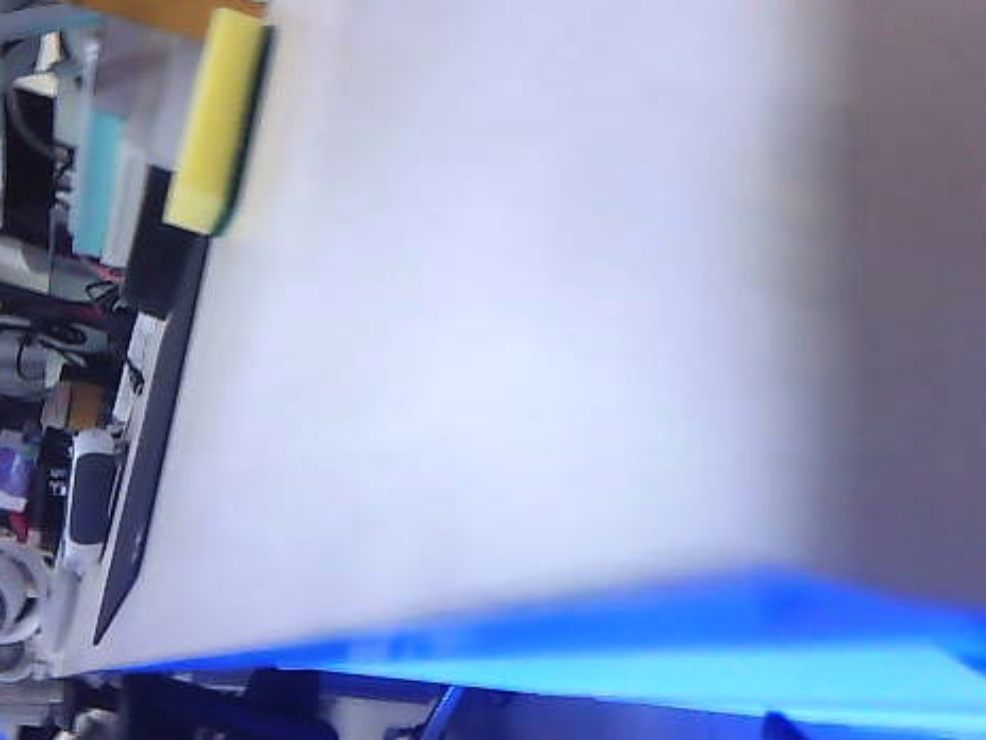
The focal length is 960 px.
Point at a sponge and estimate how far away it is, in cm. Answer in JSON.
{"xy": [234, 43], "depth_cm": 50.2}
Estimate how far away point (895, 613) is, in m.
0.061
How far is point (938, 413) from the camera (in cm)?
6.1
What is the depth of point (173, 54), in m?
0.669
